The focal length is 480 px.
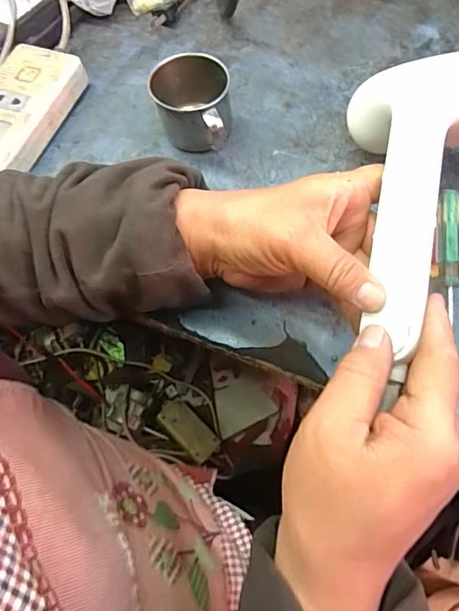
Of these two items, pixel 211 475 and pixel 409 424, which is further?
pixel 211 475

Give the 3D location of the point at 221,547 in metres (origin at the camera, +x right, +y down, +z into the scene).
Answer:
(0.000, 0.174, 0.402)

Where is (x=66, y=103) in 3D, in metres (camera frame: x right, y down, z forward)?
(-0.151, -0.196, 0.448)

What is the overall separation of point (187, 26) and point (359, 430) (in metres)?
0.48

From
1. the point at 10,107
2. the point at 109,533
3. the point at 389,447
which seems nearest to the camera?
the point at 389,447

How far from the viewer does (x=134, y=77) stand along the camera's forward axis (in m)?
0.48

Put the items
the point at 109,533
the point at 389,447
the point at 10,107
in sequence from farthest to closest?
the point at 10,107 → the point at 109,533 → the point at 389,447

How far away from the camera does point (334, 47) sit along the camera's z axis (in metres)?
0.47

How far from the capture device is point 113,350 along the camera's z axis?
1.22m

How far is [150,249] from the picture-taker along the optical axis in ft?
0.98

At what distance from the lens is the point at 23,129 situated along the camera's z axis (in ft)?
1.39

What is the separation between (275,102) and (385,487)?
36.7 cm

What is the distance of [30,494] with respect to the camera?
0.27m

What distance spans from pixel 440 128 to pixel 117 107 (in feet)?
1.05

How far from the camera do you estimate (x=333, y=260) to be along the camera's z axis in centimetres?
26.7

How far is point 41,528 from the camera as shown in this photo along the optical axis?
264 mm

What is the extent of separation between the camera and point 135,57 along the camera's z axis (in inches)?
19.43

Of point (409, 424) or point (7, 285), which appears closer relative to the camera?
point (409, 424)

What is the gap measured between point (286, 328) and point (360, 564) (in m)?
0.17

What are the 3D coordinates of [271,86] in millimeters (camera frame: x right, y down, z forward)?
(44, -230, 459)

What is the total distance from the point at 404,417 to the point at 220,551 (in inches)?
8.97

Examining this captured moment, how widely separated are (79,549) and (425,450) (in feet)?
0.59

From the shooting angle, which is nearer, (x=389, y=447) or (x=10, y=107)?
(x=389, y=447)
